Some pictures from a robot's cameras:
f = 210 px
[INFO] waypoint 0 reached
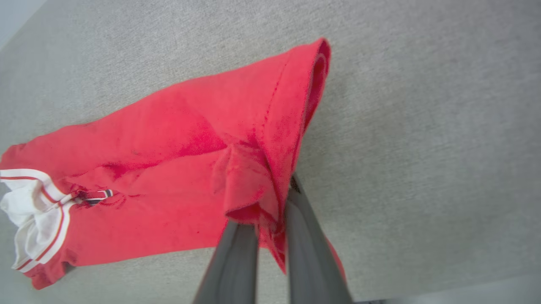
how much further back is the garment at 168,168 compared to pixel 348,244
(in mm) 26 millimeters.
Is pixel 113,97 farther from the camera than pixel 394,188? Yes.
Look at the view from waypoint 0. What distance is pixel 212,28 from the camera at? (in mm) 183 millimeters.
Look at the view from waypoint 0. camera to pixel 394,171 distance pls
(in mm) 143 millimeters.
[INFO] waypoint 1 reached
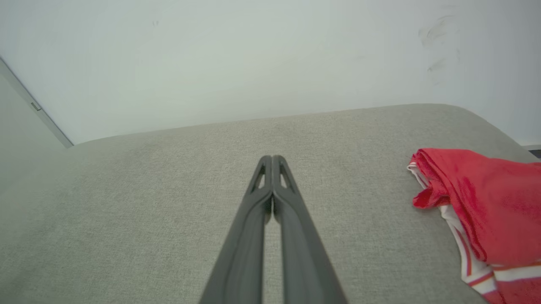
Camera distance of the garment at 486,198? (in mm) 194 millimeters.
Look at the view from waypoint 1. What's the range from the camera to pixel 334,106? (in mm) 653 millimeters.
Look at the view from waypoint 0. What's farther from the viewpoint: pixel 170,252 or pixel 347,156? Pixel 170,252.
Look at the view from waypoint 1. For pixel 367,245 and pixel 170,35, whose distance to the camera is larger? Pixel 170,35.
